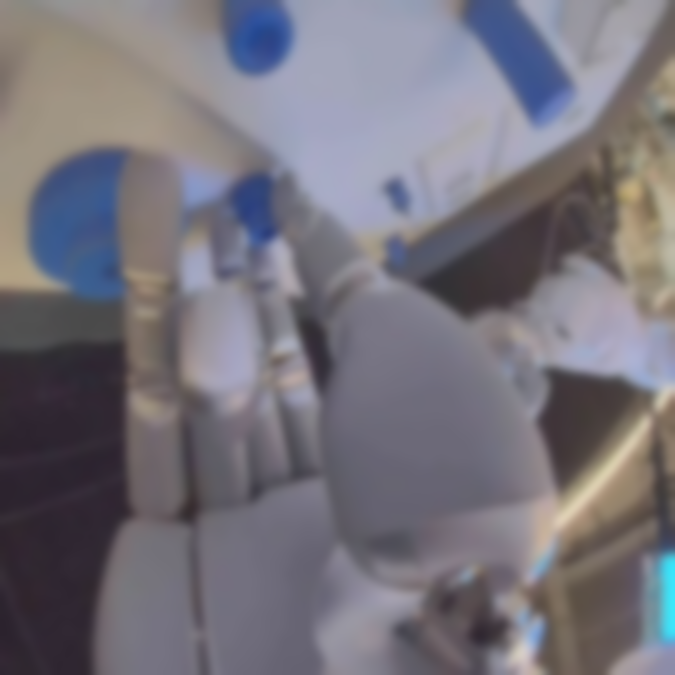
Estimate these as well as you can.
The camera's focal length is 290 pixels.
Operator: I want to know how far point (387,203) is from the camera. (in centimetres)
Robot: 20.8
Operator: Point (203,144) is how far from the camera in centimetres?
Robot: 8.5
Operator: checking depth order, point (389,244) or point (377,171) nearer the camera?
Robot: point (377,171)
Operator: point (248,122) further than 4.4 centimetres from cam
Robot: yes
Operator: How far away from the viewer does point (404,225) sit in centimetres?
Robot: 27.0
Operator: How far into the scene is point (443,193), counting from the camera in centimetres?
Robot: 21.5
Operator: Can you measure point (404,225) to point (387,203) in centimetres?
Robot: 6.9
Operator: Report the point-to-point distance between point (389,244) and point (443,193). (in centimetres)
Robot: 8.0
